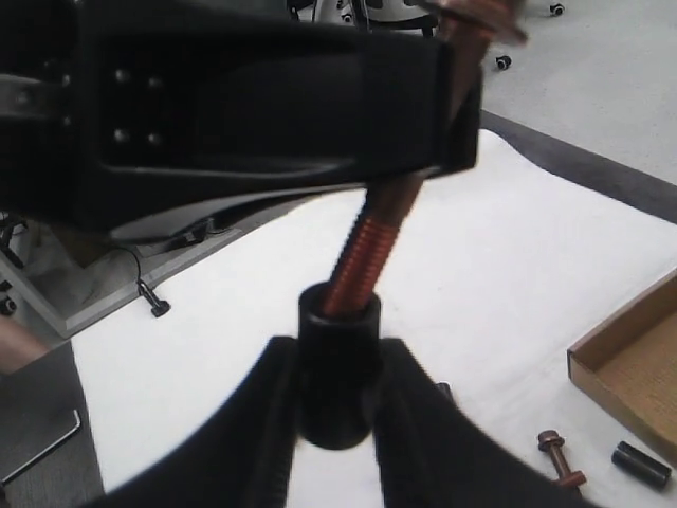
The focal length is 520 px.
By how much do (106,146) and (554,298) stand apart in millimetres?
474

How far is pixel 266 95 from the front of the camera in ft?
0.319

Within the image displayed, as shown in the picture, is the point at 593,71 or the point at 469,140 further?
the point at 593,71

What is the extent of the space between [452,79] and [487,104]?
7.264ft

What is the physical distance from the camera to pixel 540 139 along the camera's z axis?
69.4 cm

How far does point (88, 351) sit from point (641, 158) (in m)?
1.651

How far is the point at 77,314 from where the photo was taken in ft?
6.483

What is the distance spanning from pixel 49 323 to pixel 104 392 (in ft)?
5.325

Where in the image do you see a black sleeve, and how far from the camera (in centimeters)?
(339, 365), 10.6 centimeters

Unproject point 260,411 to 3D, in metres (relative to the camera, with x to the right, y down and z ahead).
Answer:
(-0.013, 0.029, 0.084)

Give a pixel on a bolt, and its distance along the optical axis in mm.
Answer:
(555, 456), 381 mm

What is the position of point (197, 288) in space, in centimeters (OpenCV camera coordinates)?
(-18.3, 7.4, 67.4)

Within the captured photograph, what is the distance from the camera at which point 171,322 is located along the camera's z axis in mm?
637

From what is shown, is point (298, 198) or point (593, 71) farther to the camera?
point (593, 71)

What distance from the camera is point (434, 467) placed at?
0.228 ft

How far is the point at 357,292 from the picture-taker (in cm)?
10.5

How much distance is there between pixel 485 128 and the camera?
29.45 inches

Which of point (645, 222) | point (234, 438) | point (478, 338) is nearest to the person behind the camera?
point (234, 438)

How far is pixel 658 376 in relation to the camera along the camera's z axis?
0.412 meters
